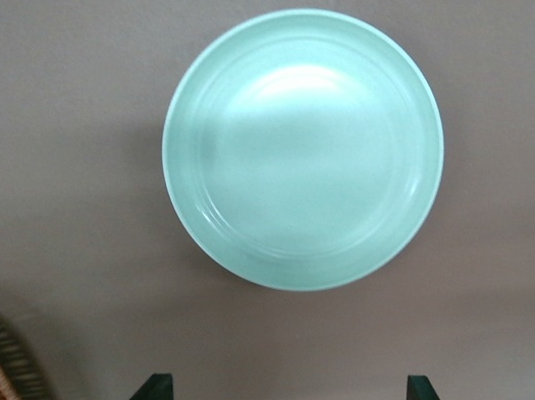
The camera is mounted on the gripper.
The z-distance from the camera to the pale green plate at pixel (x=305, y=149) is 29.5 cm.
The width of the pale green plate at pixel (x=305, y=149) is 19.6 cm.
